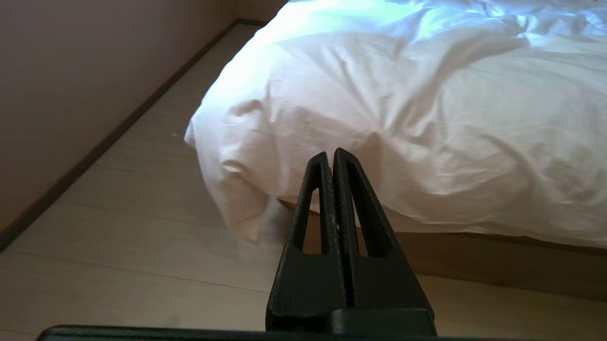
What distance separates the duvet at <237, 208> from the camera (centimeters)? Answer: 64.6
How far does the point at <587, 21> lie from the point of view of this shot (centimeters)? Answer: 100.6
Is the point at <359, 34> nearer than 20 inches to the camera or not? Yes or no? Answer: no
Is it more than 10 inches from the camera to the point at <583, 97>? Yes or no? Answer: yes
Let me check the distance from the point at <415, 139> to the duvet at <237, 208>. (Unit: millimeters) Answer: 370
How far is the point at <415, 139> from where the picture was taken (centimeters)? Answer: 52.0
